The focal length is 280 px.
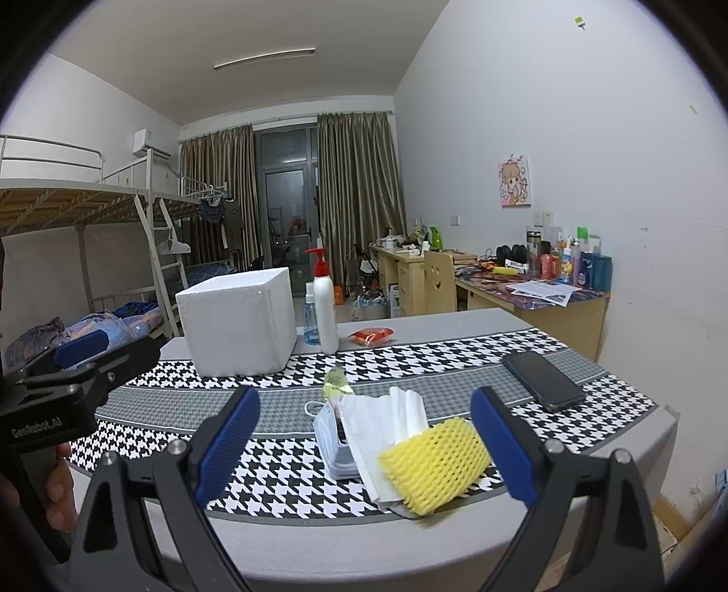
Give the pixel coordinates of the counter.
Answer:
(591, 437)

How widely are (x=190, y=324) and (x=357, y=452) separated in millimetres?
365

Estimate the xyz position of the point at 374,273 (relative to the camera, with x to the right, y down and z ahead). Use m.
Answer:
(0.123, -0.444, 3.352)

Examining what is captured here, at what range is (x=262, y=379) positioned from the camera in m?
0.44

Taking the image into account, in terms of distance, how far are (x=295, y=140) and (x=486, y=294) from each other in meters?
3.92

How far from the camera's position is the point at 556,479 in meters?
0.05

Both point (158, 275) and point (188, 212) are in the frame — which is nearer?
point (158, 275)

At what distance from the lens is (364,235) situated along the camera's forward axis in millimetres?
3898

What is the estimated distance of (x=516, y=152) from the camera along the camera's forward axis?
4.229ft

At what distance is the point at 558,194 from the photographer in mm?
1047

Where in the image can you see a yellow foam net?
(434, 464)

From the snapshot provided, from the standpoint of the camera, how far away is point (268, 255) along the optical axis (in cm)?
395.7

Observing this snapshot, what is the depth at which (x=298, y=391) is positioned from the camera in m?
0.41

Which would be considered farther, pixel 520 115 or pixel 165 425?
pixel 520 115

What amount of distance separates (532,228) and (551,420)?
139.2cm

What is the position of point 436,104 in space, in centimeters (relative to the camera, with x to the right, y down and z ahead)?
(70.9, -202.6, 212.8)

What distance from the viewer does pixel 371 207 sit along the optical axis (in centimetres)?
381.7

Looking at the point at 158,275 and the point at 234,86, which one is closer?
the point at 158,275

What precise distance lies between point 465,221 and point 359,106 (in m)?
2.80

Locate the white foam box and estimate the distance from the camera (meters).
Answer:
(237, 328), 0.423 meters
